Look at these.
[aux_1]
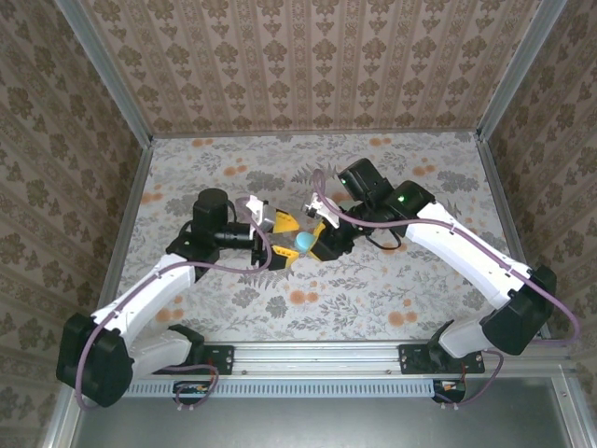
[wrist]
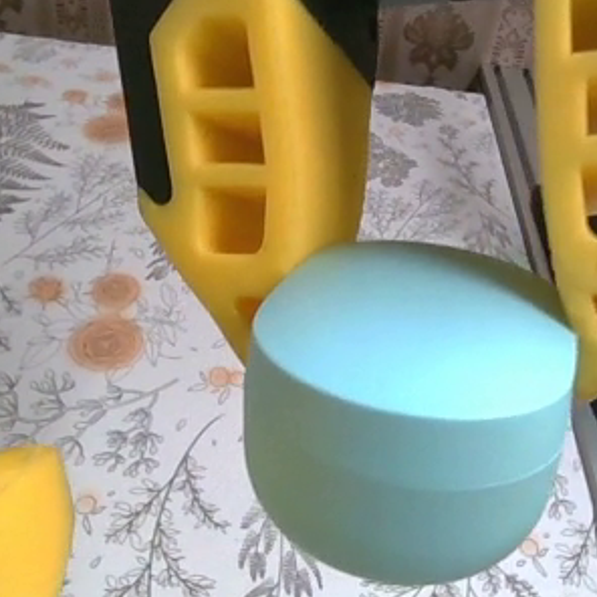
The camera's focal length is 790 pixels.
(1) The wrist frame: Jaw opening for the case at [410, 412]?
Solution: 37 mm
